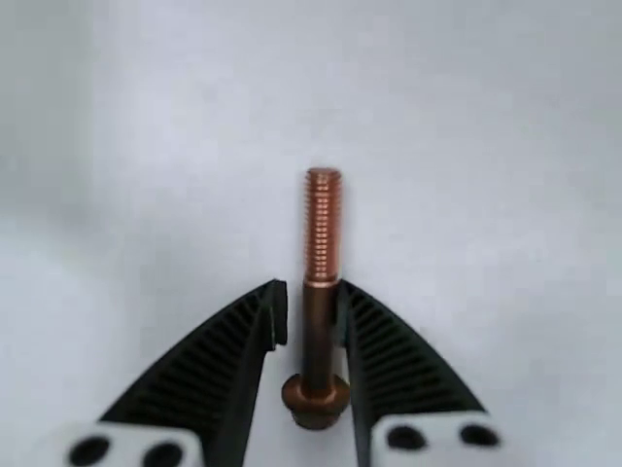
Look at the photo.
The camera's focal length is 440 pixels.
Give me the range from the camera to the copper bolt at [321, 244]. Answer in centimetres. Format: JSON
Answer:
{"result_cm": 12.1}
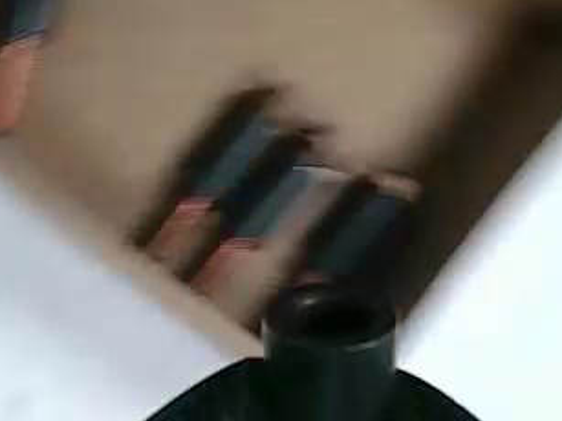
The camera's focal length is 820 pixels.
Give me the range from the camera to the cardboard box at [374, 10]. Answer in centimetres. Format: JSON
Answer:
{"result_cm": 30.8}
